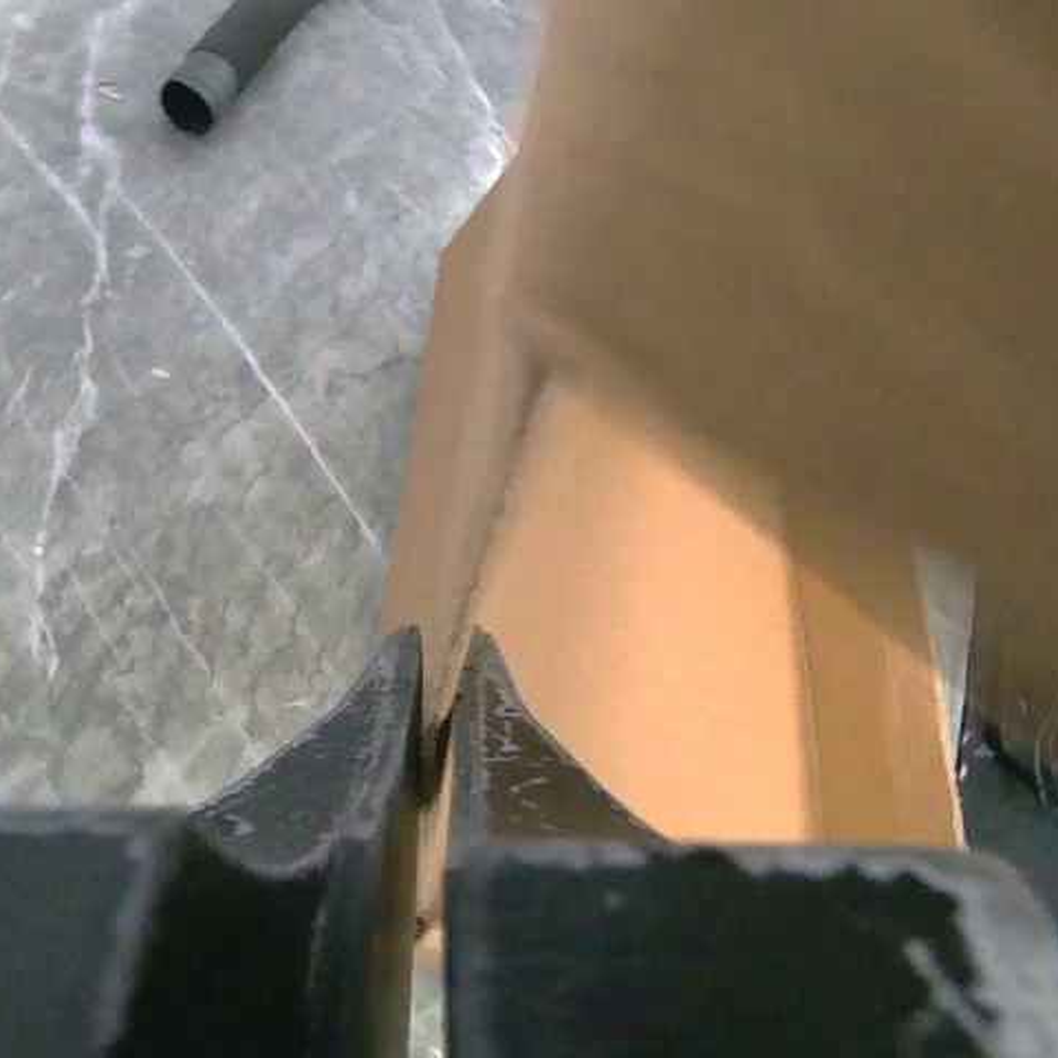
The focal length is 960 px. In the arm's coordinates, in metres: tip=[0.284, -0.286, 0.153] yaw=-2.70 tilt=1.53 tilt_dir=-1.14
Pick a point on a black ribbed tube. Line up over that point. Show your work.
Black ribbed tube: pixel (210, 78)
Spot straight below the gripper: (233, 882)
Gap right in the image ≈ -0.070 m
Gap up in the image ≈ 0.294 m
Image right, in the arm's axes = (cos(yaw), sin(yaw)) = (cos(-2.70), sin(-2.70)) = (-0.904, -0.427)
Image up, in the arm's axes = (-sin(yaw), cos(yaw)) = (0.427, -0.904)
Move = gap right × image right + gap up × image up = -0.070 × (-0.904, -0.427) + 0.294 × (0.427, -0.904) = (0.189, -0.236) m
Target = tip + move = (0.284, -0.286) + (0.189, -0.236) = (0.473, -0.522) m
Distance to move = √(0.189² + (-0.236)²) = 0.302 m
Lined up already (within 0.02 m)? 0.302 ≥ 0.02, so no
